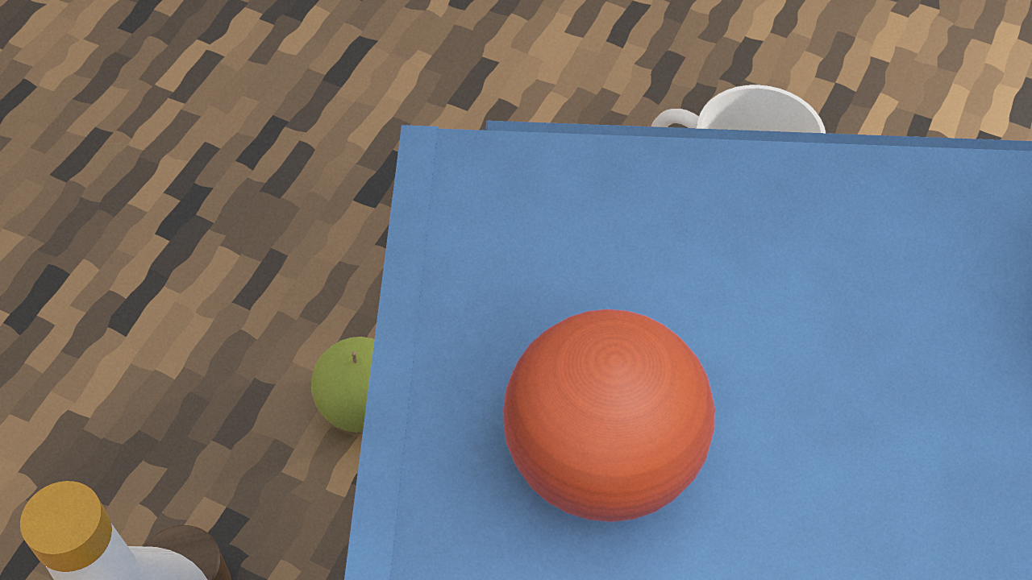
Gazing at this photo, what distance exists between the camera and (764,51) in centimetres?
105.8

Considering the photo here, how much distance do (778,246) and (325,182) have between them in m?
0.60

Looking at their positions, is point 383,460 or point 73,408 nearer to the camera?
point 383,460

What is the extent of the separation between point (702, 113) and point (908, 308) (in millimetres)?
475

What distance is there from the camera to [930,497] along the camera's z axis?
0.38m

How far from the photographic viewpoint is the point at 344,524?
828 millimetres

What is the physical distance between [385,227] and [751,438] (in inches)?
23.60

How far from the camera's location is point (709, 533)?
370 millimetres

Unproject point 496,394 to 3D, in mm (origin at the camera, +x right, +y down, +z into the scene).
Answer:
(-6, 31, 395)

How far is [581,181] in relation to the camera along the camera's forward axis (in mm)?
441

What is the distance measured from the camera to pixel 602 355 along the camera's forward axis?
337 mm

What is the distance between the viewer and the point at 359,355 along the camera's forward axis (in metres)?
0.83

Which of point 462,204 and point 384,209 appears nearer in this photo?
point 462,204

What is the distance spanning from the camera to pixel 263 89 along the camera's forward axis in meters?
1.03

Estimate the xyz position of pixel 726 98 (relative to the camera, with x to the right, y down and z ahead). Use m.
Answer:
(0.140, -0.127, 0.886)

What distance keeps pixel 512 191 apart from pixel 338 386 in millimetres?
410

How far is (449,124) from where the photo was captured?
1.01 meters

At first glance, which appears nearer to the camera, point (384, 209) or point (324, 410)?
point (324, 410)

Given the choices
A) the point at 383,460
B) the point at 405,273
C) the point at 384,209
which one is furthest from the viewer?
the point at 384,209

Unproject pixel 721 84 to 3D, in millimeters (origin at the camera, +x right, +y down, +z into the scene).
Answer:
(160, -160, 1037)

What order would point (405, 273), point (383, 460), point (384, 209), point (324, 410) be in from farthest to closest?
1. point (384, 209)
2. point (324, 410)
3. point (405, 273)
4. point (383, 460)

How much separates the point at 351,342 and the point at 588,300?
0.45 metres

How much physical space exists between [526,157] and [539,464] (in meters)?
0.14
